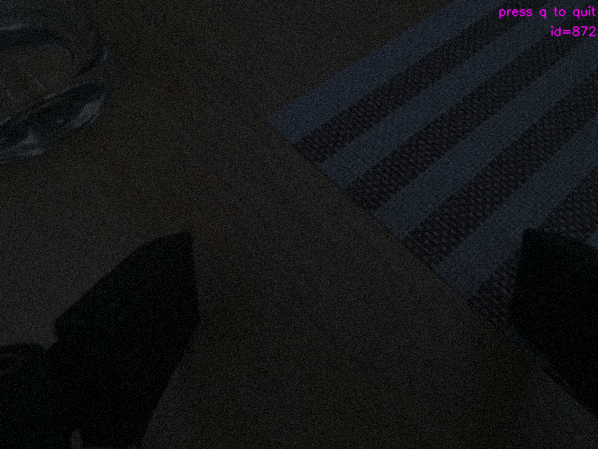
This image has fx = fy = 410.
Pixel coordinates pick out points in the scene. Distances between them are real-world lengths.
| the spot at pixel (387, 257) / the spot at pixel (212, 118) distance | 0.074 metres |
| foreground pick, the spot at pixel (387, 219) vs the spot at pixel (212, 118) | The spot at pixel (387, 219) |
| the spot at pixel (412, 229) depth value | 0.113 metres |
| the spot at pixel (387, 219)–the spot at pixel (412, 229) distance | 0.007 metres |
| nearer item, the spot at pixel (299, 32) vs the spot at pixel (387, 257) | The spot at pixel (387, 257) |
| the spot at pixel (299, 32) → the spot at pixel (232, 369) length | 0.124 metres |
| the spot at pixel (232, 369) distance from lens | 0.097 metres |
